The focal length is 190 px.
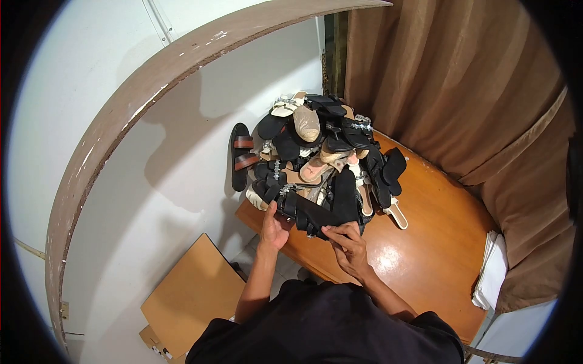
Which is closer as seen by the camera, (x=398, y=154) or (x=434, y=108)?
(x=434, y=108)

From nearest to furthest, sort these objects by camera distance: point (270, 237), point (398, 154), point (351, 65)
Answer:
point (270, 237)
point (351, 65)
point (398, 154)

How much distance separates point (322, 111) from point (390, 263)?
0.681 m

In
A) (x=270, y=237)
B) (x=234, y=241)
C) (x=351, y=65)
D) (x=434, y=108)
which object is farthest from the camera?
(x=234, y=241)

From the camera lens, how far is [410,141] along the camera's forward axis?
82.9 cm

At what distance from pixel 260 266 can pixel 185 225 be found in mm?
534

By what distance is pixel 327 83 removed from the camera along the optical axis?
2.927 feet

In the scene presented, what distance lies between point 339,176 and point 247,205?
0.424 m

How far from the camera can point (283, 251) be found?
761 mm

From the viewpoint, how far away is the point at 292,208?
0.416 metres

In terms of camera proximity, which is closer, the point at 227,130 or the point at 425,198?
the point at 227,130

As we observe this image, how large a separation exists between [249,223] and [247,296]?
17.79 inches

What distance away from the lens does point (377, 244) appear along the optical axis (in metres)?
0.694

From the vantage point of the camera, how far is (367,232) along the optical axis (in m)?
0.713

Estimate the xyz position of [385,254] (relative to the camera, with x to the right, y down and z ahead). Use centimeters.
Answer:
(37.4, 31.3, 67.3)

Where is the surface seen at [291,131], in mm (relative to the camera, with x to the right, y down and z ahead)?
(-19, -183, 692)

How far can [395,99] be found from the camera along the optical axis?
0.667 m

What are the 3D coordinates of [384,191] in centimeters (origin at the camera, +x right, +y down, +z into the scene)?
(35.5, 4.5, 69.5)

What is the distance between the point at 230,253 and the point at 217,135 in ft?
3.348

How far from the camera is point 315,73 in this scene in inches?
31.51

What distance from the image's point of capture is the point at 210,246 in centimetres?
79.3

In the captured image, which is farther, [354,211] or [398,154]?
[398,154]

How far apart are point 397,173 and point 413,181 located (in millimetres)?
133
